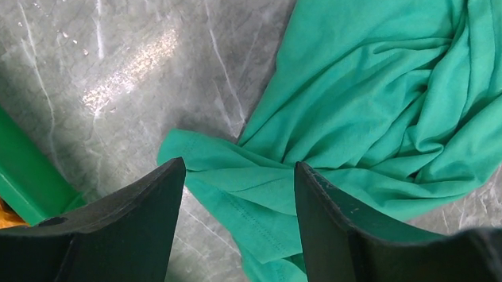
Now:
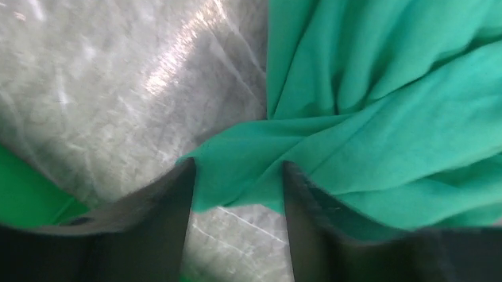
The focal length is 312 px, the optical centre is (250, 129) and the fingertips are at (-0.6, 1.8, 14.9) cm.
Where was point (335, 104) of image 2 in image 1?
[284, 156]
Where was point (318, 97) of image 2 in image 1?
[276, 147]
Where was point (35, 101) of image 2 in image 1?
[72, 112]
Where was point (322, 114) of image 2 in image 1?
[272, 158]
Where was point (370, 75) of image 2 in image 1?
[309, 151]
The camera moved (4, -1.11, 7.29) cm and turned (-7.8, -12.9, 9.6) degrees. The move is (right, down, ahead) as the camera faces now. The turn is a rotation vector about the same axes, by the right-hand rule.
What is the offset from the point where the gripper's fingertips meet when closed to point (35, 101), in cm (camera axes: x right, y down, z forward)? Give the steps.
In image 1: (72, 112)
Lens distortion: small
With the camera's turn undone = (72, 112) rotated by (7.8, 12.9, -9.6) degrees = (151, 95)
Parallax in x = 151 − 35 = 116 px
Pixels from centre = 151 − 250 = -99 px
Depth = (focal length × move right − pixels from centre × move ahead) ÷ parallax = (312 × 4 − (-99) × 7.29) ÷ 116 = (1248 − (-721.71)) ÷ 116 = 1969.71 ÷ 116 = 17.0 cm
Right of the camera ≈ -11.9 cm
Down from the camera ≈ -1.6 cm
Offset = (right, down, depth) − fingertips = (-11.9, -1.6, 17.0) − (-0.6, 1.8, 14.9) = (-11.3, -3.4, 2.1) cm
Between the fingers? no
